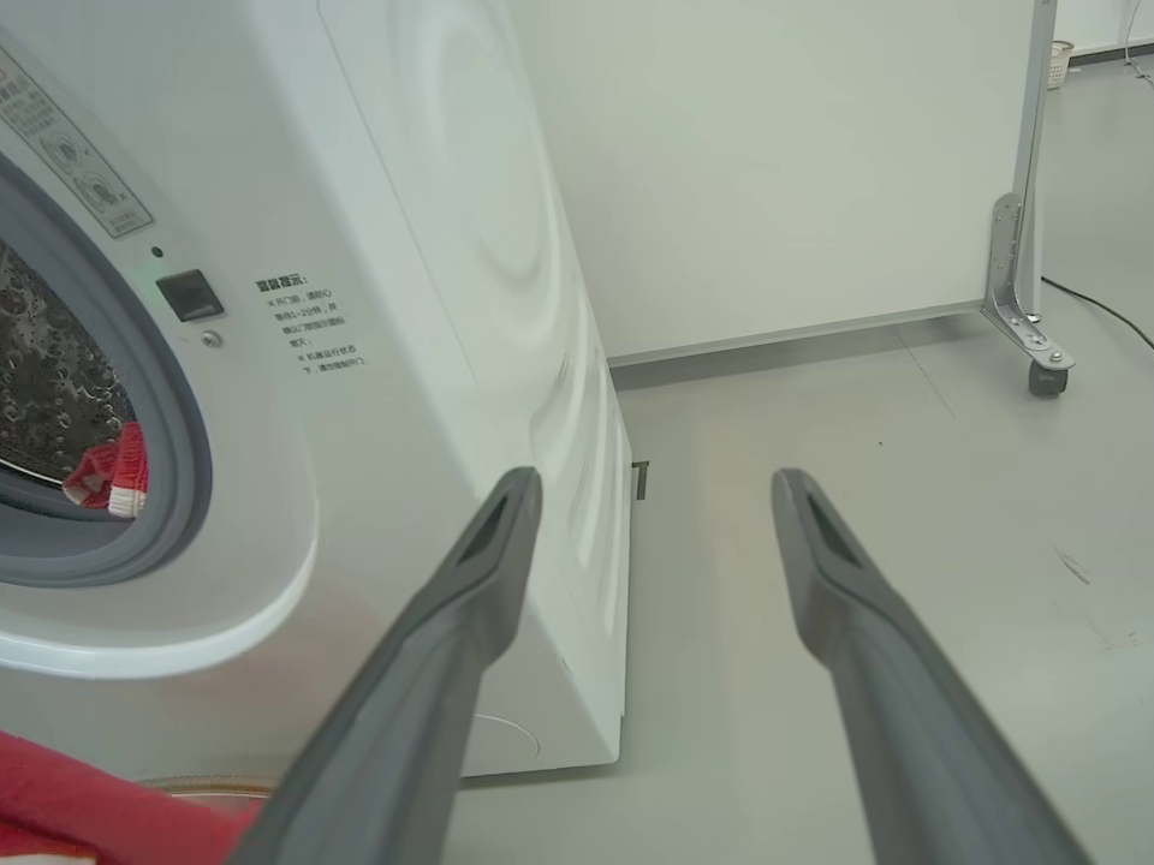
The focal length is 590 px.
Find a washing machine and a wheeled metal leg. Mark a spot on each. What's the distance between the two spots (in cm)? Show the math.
Washing machine: pixel (219, 242), depth ≈ 23.9 cm
Wheeled metal leg: pixel (1052, 362), depth ≈ 80.0 cm
Offset in the image plane ≈ 74.6 cm
Depth offset = 80.0 − 23.9 = 56.1 cm
Straight-line distance = √(offset in the image plane² + depth offset²) = √(74.6² + 56.1²) = 93.3 cm
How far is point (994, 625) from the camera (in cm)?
58.4
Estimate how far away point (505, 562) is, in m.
0.090
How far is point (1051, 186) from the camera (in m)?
1.469
